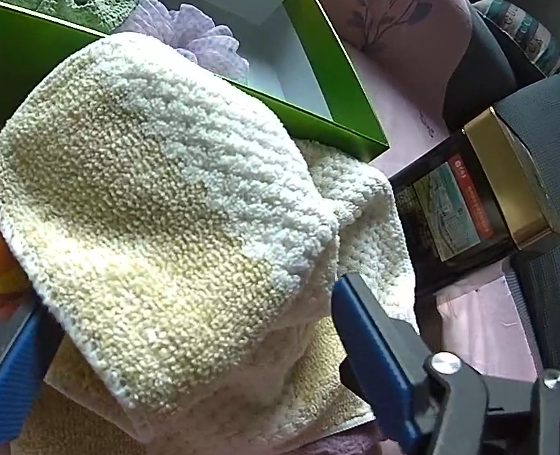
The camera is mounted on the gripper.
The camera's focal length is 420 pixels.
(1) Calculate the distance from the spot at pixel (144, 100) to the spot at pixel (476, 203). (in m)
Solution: 0.215 m
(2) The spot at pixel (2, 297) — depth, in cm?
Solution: 11.5 cm
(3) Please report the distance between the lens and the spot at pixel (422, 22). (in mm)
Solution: 592 mm
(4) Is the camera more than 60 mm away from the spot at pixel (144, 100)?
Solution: Yes
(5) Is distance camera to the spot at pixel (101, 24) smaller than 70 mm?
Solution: No
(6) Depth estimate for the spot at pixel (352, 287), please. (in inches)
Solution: 4.4 in
